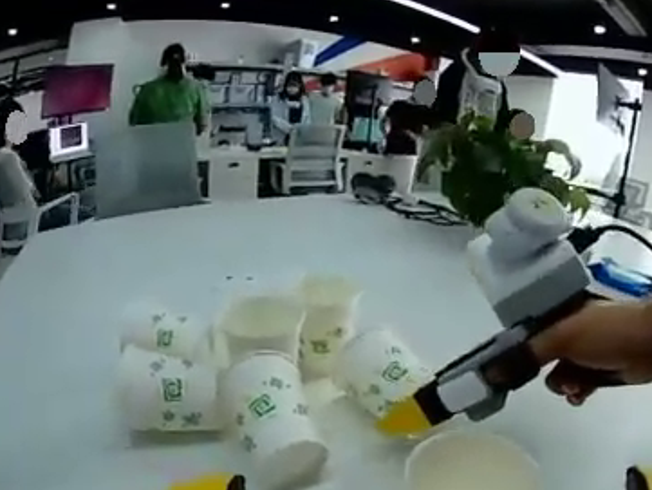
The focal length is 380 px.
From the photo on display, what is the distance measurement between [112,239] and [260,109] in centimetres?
483.7

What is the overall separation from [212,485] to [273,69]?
572.5cm

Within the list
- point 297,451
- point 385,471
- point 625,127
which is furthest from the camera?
point 625,127

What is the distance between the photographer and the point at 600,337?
0.170 meters

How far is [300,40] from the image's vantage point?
515.8cm

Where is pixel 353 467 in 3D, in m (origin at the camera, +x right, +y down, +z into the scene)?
(0.012, 0.168, 0.257)

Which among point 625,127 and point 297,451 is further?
point 625,127

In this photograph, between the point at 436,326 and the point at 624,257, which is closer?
the point at 436,326

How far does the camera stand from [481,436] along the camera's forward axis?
0.593ft

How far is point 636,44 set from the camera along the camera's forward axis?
10.660 ft

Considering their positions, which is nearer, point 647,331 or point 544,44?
point 647,331

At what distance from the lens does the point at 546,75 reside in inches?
206.36

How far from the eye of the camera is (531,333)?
20.2 cm

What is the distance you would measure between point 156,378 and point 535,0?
518.6 centimetres

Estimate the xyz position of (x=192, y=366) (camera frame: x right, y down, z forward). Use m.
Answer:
(-0.113, 0.091, 0.287)

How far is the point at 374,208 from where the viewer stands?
3.703 ft

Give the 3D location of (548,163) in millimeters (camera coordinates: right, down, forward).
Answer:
(477, -197, 731)

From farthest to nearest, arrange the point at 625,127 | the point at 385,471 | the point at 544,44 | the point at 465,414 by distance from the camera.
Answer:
the point at 544,44 > the point at 625,127 > the point at 465,414 > the point at 385,471

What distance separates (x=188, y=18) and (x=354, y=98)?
2704mm

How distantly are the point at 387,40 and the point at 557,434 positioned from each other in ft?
21.326

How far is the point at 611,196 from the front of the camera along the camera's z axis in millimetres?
1740

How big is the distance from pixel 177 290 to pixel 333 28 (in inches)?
230.03

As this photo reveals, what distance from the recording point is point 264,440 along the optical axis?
226mm
